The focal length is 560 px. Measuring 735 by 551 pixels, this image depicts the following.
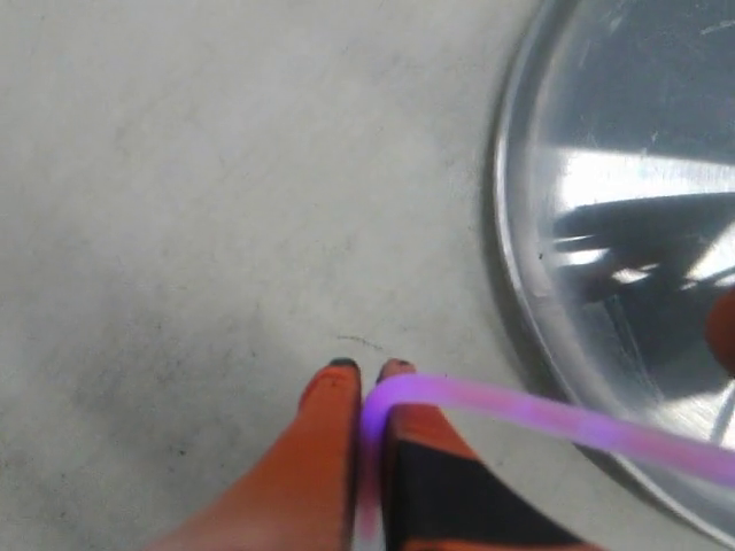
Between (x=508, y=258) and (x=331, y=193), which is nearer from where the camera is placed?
(x=508, y=258)

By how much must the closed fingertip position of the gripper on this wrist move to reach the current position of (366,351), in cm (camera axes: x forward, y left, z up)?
(8.8, 0.1, -0.6)

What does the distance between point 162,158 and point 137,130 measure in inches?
0.63

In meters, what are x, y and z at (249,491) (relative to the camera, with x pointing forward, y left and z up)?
(0.070, 0.014, -0.030)

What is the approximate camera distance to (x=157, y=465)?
0.211 m

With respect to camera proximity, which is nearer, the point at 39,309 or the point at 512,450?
the point at 512,450

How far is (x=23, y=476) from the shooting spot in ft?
0.709

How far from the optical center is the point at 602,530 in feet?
0.647

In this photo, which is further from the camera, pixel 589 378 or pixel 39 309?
pixel 39 309

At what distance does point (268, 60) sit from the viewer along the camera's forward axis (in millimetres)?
223

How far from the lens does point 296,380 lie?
0.209 metres

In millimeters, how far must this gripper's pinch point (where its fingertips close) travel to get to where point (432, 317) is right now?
91

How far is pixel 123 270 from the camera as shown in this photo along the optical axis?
22.0 cm

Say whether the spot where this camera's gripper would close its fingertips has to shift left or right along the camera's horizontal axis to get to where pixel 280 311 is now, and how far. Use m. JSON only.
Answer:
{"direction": "left", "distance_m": 0.034}

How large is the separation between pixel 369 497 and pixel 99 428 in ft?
0.494

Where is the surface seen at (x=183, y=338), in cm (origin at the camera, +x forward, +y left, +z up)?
(21.5, 6.9, -3.4)

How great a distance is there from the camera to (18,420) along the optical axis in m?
0.218

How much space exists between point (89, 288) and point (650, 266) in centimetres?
21.0

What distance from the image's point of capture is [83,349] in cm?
21.8

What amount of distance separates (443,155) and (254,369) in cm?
10.7

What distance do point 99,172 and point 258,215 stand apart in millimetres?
67

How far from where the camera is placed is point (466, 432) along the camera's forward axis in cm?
20.4

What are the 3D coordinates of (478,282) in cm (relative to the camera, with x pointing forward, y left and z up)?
(20.7, -4.1, -1.2)

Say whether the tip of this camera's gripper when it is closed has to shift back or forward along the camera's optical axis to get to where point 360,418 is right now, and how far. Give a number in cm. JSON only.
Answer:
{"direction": "back", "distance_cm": 1.8}

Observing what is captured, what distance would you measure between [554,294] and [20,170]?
213mm
